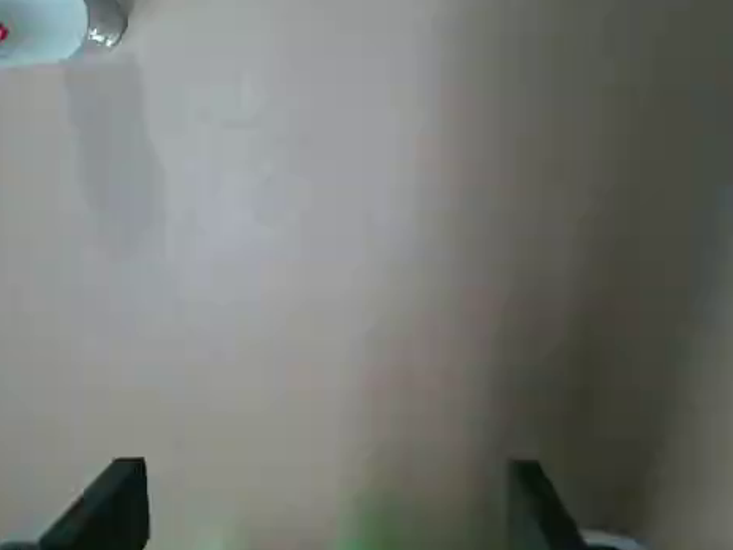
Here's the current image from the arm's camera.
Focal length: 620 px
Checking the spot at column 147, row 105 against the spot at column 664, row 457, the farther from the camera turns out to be the spot at column 664, row 457.
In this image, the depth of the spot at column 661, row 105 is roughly 48.9 cm.
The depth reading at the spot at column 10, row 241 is 54.0 cm.
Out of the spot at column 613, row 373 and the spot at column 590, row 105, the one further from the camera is the spot at column 613, row 373.
